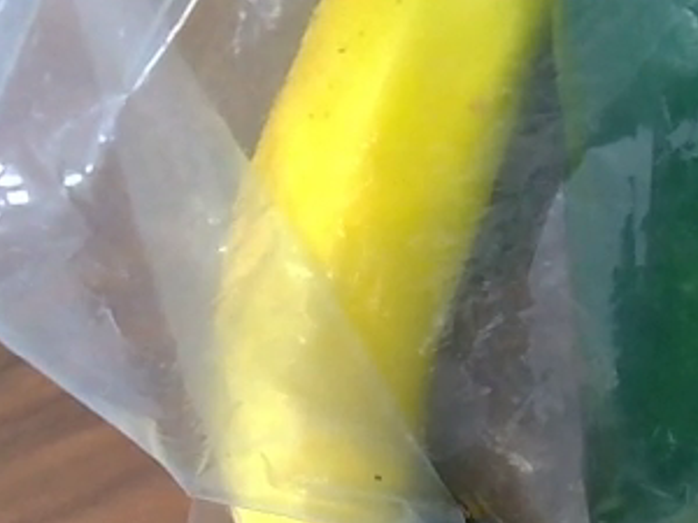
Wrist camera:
[INFO] the point at (29, 321) vs the point at (489, 452) nearer camera: point at (489, 452)
[INFO] the point at (36, 347) vs the point at (275, 296) nearer camera: point at (275, 296)
[INFO] sensor-to-point at (73, 438) distance (meters): 0.203
[INFO] range to the point at (287, 56) (meters): 0.144
[INFO] the point at (389, 147) camera distance (meters): 0.114
